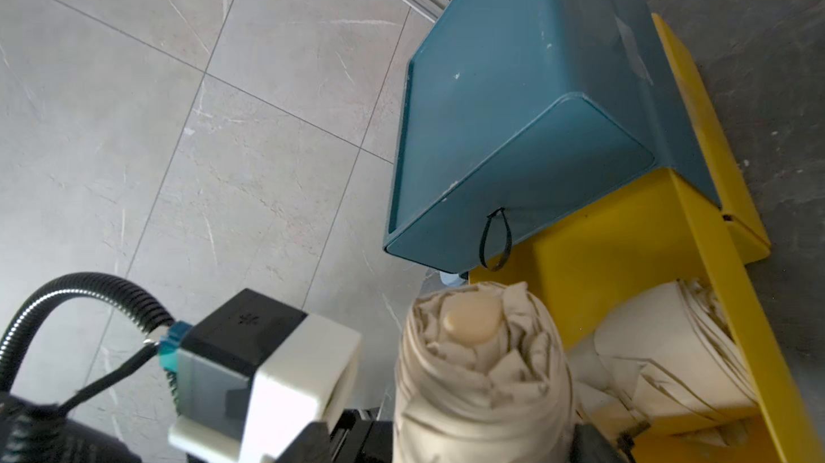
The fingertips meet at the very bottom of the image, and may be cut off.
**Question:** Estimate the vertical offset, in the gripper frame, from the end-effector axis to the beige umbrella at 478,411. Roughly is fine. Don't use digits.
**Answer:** seventeen millimetres up

